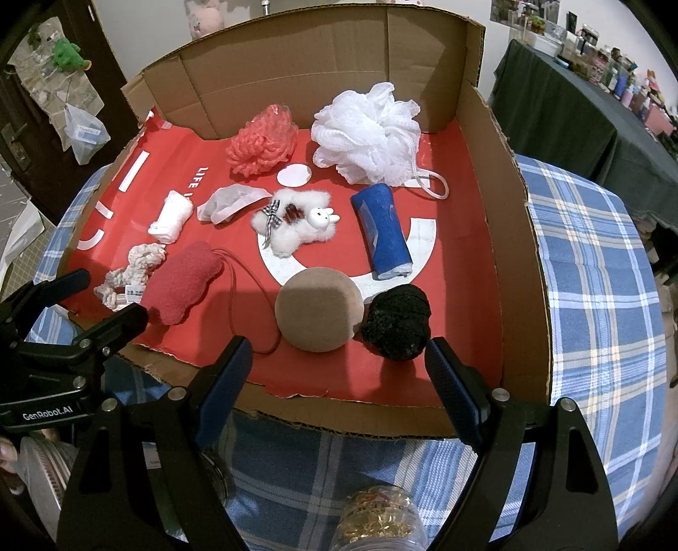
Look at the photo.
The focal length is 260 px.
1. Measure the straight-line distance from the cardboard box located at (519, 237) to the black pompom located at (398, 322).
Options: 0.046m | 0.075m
0.075m
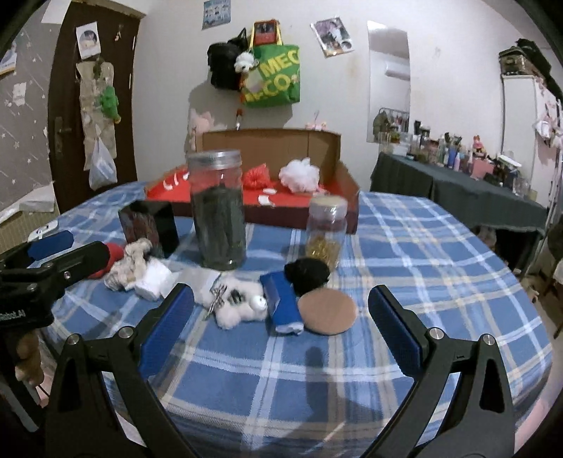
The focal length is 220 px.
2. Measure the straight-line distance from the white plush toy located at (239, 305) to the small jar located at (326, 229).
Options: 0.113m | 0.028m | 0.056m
0.113m
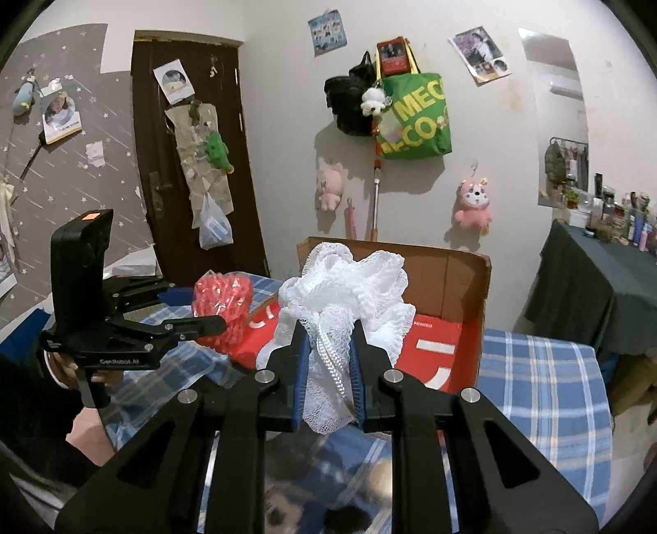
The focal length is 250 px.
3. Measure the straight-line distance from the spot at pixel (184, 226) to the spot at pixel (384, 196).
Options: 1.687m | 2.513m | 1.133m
1.133m
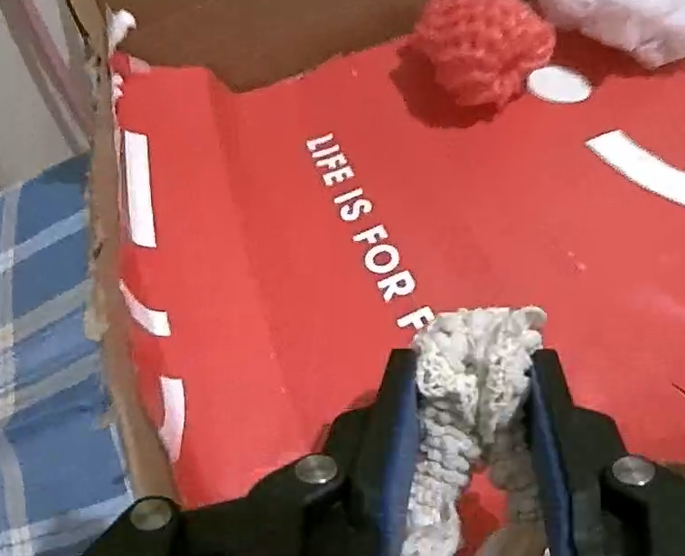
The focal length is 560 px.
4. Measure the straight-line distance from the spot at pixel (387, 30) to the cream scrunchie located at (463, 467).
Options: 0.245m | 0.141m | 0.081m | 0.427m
0.245m
